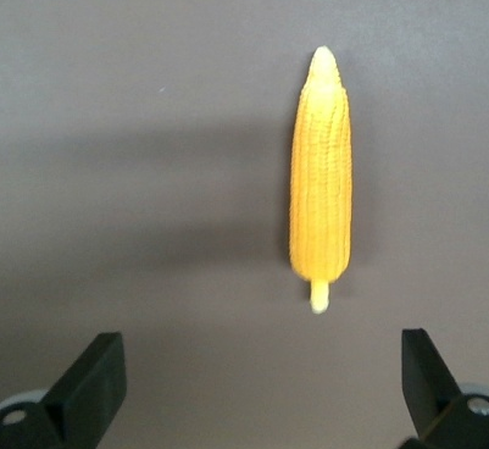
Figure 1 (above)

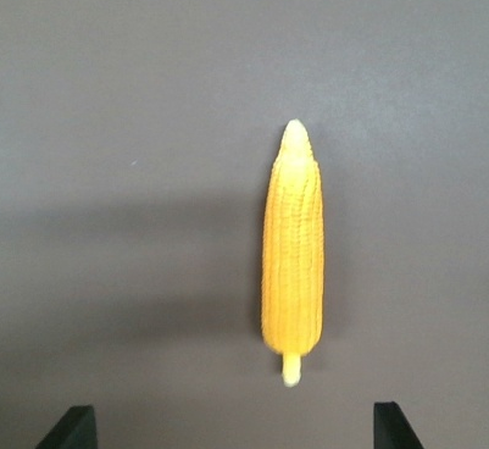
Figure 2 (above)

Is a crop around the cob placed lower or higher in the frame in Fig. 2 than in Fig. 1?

lower

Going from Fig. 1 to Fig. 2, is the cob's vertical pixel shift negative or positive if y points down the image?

positive

